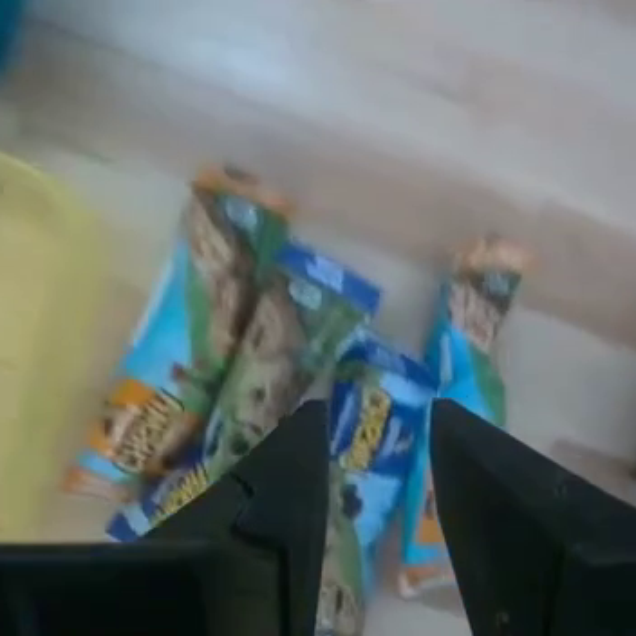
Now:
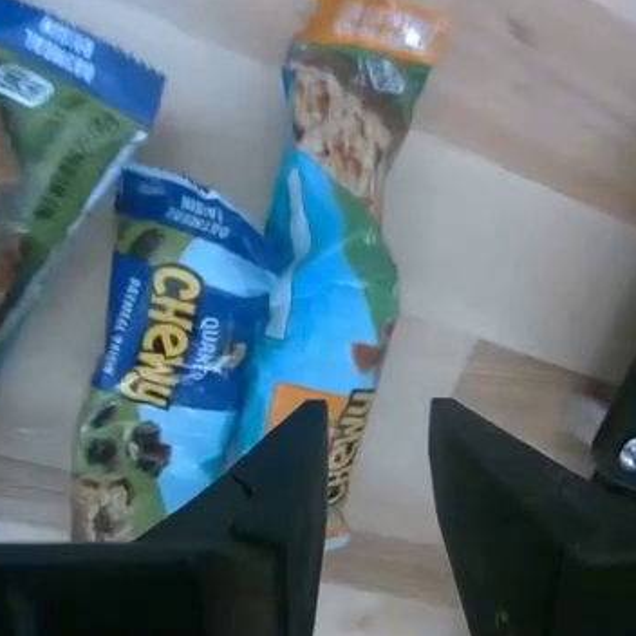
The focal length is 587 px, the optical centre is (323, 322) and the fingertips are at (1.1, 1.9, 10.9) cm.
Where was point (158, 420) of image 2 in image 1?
[356, 482]
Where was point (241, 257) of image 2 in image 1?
[412, 384]
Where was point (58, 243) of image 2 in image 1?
[321, 377]
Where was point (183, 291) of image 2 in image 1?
[380, 403]
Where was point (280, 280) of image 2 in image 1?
[435, 397]
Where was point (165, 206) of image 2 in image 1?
[367, 354]
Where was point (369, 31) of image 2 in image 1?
[489, 260]
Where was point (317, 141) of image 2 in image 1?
[461, 321]
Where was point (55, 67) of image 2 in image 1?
[322, 284]
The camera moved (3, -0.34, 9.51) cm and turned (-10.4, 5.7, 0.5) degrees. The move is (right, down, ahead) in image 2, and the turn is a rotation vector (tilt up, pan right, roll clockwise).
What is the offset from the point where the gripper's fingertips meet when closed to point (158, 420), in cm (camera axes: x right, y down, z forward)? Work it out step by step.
Match in image 1: (356, 482)
Lens distortion: small
Corrected for the turn = (356, 482) rotated by (10.4, -5.7, -0.5) degrees = (298, 372)
Disparity in x = 298 - 158 = 140 px
Pixels from centre = 298 - 323 = -25 px
Depth = (focal length * move right - pixels from centre * move ahead) / disparity = (587 * 3 - (-25) * 9.51) / 140 = (1761 - (-237.75)) / 140 = 1998.75 / 140 = 14.3 cm
Right of the camera = (x - centre x) * depth / focal length = (158 - 323) * 14.3 / 587 = -4.0 cm
Down from the camera = (y - centre y) * depth / focal length = (420 - 322) * 14.3 / 587 = 2.4 cm
From the fingertips = (right, down, depth) - fingertips = (-4.0, 2.4, 14.3) - (1.1, 1.9, 10.9) = (-5.1, 0.5, 3.4) cm
Between the fingers? no
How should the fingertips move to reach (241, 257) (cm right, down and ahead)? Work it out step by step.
Match in image 1: (412, 384)
Lens distortion: small
Corrected for the turn = (412, 384) rotated by (10.4, -5.7, -0.5) degrees = (353, 276)
Disparity in x = 353 - 241 = 112 px
Pixels from centre = 353 - 323 = 30 px
Depth = (focal length * move right - pixels from centre * move ahead) / disparity = (587 * 3 - 30 * 9.51) / 112 = (1761 - 285.3) / 112 = 1475.7 / 112 = 13.2 cm
Right of the camera = (x - centre x) * depth / focal length = (241 - 323) * 13.2 / 587 = -1.8 cm
Down from the camera = (y - centre y) * depth / focal length = (257 - 322) * 13.2 / 587 = -1.5 cm
From the fingertips = (right, down, depth) - fingertips = (-1.8, -1.5, 13.2) - (1.1, 1.9, 10.9) = (-2.9, -3.4, 2.3) cm
Between the fingers? no
